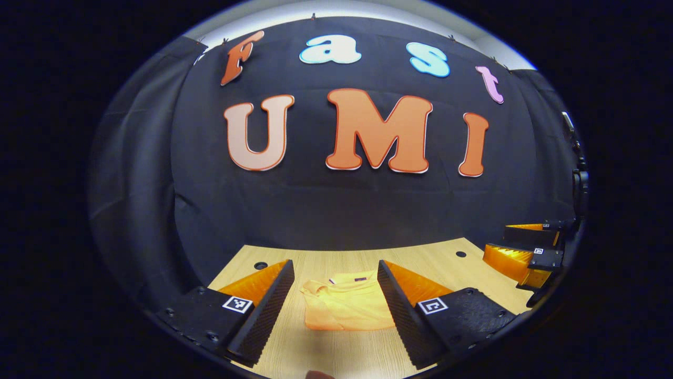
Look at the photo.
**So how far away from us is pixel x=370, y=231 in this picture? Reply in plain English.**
66.3 cm, roughly.

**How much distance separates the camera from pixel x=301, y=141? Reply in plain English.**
The depth is 51.0 cm.

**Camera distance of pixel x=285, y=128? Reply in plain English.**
It's roughly 48.7 cm from the lens.

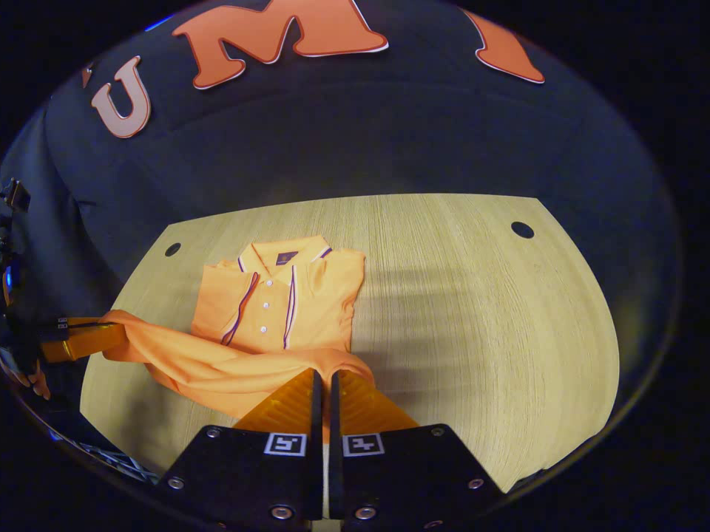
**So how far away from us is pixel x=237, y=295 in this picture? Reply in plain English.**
32.9 cm, roughly.

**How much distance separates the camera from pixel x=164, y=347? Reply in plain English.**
The depth is 15.6 cm.

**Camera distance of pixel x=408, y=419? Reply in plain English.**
It's roughly 8.3 cm from the lens.

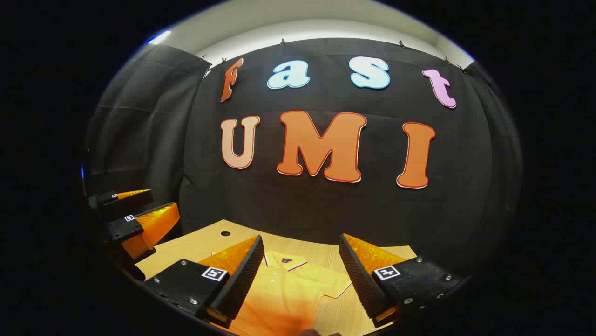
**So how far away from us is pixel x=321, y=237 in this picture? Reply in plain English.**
63.4 cm, roughly.

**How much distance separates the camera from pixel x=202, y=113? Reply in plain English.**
The depth is 65.9 cm.

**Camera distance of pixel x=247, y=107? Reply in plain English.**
It's roughly 63.8 cm from the lens.

